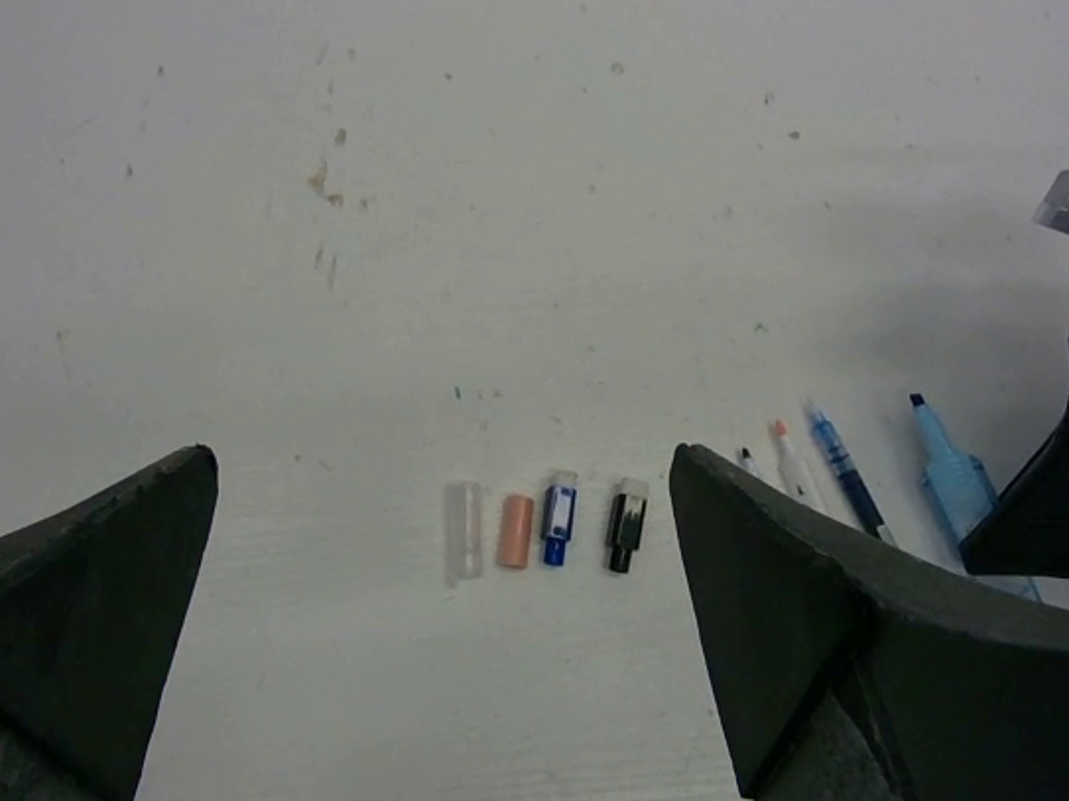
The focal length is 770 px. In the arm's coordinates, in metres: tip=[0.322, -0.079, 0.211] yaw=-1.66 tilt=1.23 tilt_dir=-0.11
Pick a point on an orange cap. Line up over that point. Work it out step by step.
Orange cap: pixel (516, 510)
Spot straight below the gripper: (433, 561)
Gap right in the image ~ 0.035 m
Gap up in the image ~ 0.022 m
Image right, in the arm's axes = (cos(yaw), sin(yaw)) = (cos(-1.66), sin(-1.66)) = (-0.089, -0.996)
Image up, in the arm's axes = (-sin(yaw), cos(yaw)) = (0.996, -0.089)
Move = gap right * image right + gap up * image up = 0.035 * (-0.089, -0.996) + 0.022 * (0.996, -0.089) = (0.019, -0.037) m
New position = tip + move = (0.322, -0.079) + (0.019, -0.037) = (0.341, -0.116) m
Distance to move = sqrt(0.019**2 + (-0.037)**2) = 0.042 m
Lined up before moving (within 0.02 m)? 0.042 >= 0.02, so no
